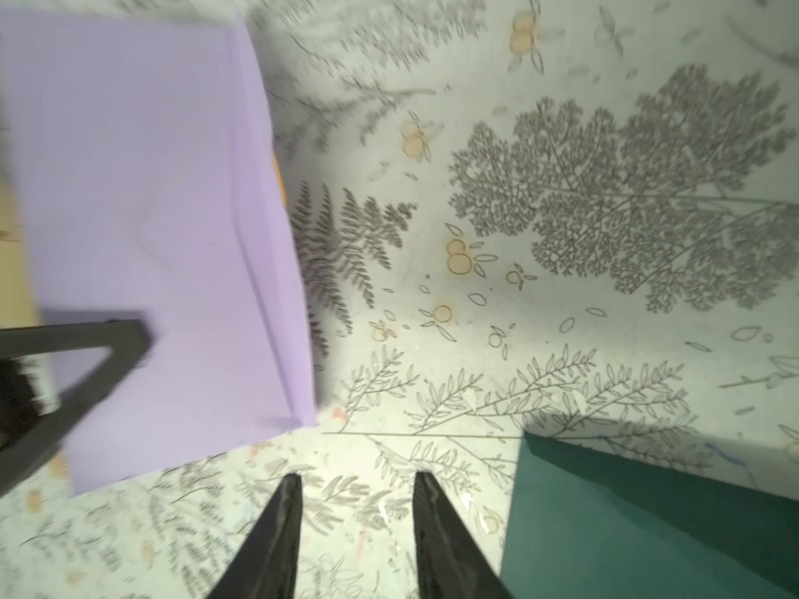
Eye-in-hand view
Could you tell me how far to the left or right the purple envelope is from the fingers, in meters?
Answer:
Left by 0.107 meters.
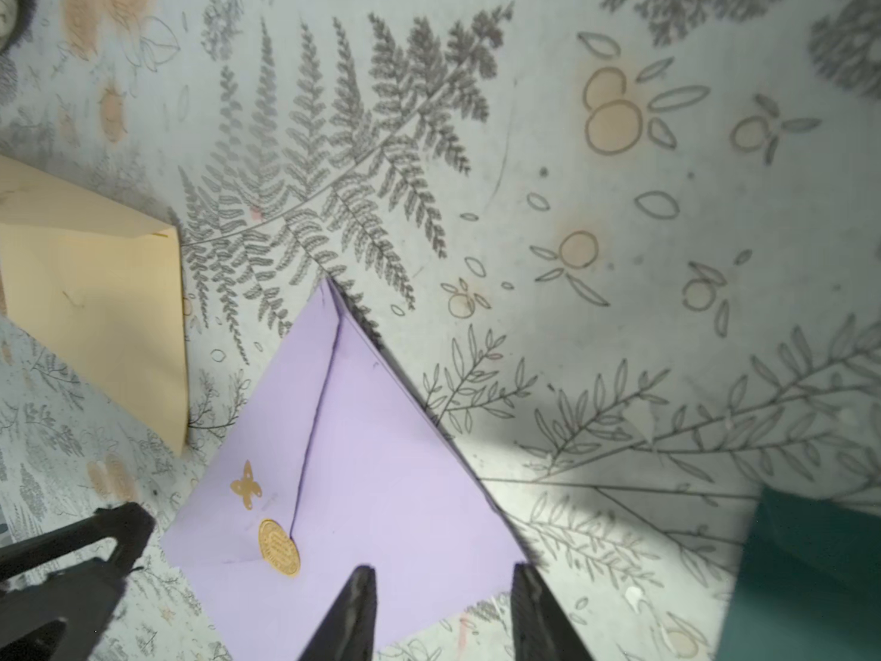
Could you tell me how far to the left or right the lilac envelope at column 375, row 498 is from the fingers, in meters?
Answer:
Left by 0.026 meters.
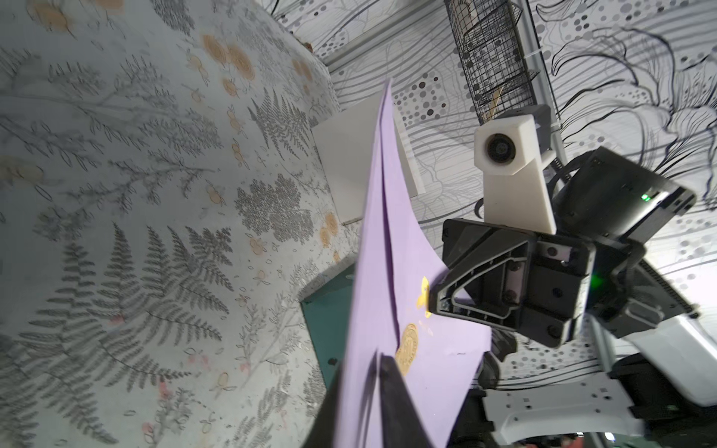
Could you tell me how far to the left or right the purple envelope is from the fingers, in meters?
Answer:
Right by 0.058 meters.
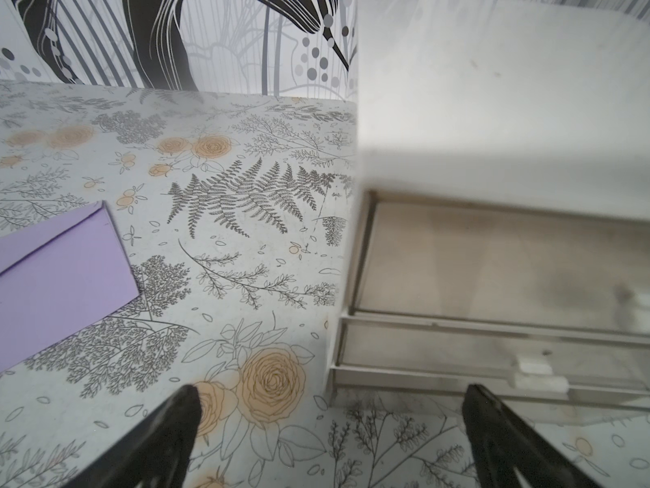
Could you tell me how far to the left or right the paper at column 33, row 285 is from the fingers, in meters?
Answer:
Left by 0.206 meters.
